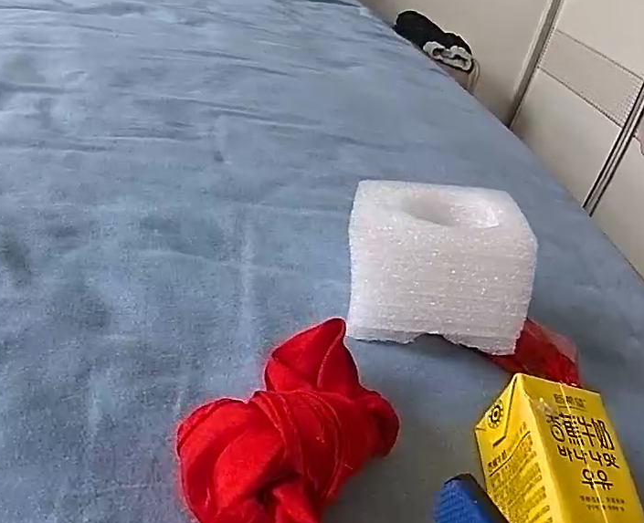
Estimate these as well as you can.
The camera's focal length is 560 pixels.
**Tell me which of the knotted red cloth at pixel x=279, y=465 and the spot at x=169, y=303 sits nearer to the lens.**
knotted red cloth at pixel x=279, y=465

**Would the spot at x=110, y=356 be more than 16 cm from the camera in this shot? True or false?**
true

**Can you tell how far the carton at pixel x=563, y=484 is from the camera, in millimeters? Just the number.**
172

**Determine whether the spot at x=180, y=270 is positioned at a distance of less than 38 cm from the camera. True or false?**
true

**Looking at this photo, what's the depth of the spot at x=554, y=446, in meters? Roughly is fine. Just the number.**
0.19

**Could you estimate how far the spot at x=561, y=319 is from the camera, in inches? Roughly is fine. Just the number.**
14

